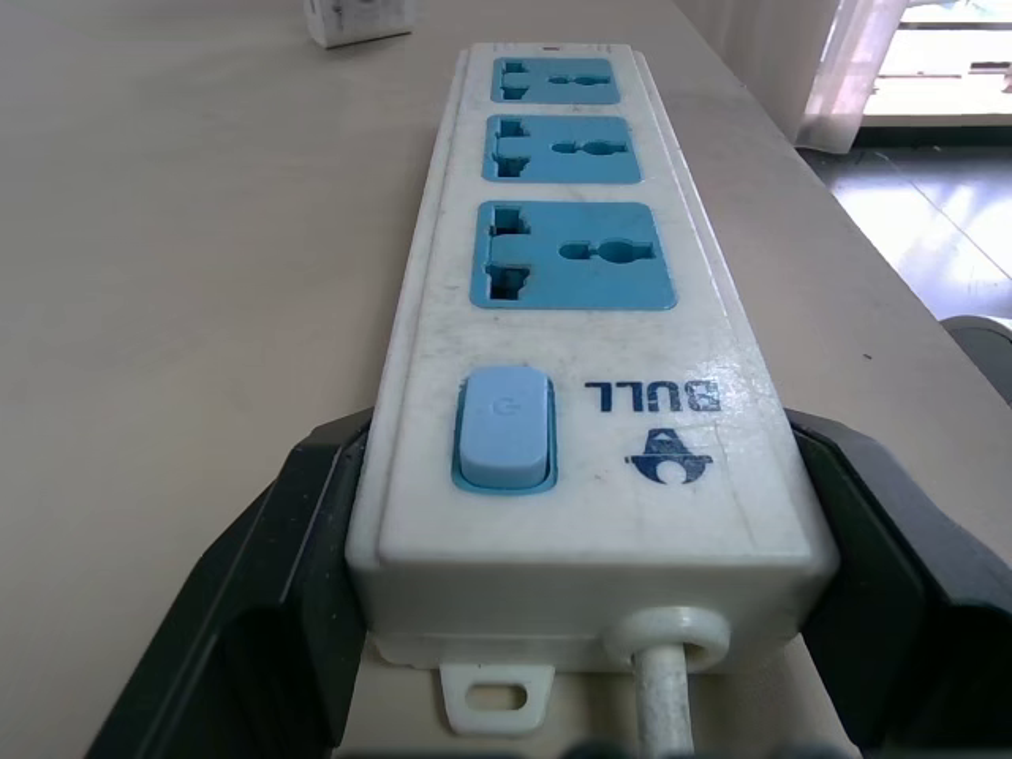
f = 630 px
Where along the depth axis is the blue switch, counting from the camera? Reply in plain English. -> Looking through the camera, the blue switch is about 78 millimetres away.
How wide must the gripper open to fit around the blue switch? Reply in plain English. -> A gripper closing on the blue switch needs an opening of about 13 millimetres.
